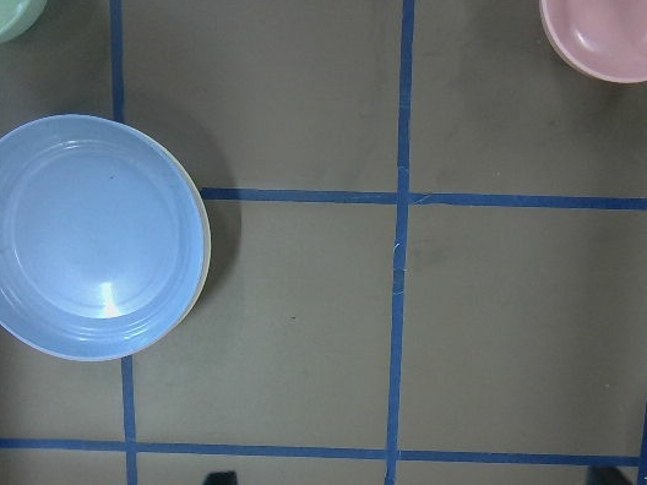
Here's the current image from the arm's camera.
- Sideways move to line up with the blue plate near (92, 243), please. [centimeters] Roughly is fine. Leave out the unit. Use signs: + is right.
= -25
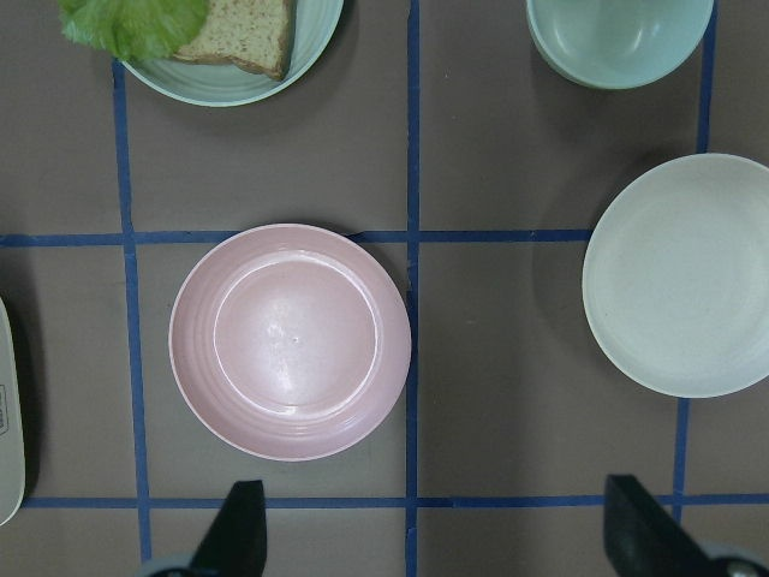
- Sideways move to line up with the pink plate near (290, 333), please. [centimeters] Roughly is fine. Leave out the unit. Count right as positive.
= -10
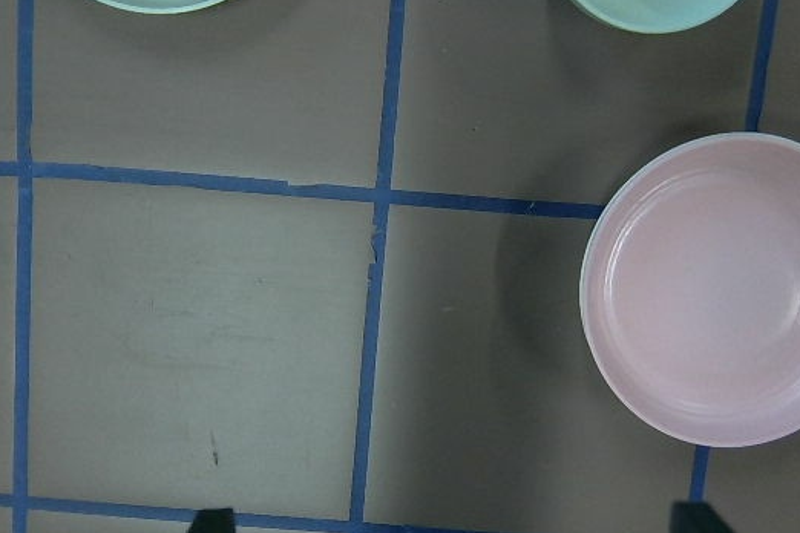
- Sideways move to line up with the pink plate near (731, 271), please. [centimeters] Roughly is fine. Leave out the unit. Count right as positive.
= 22
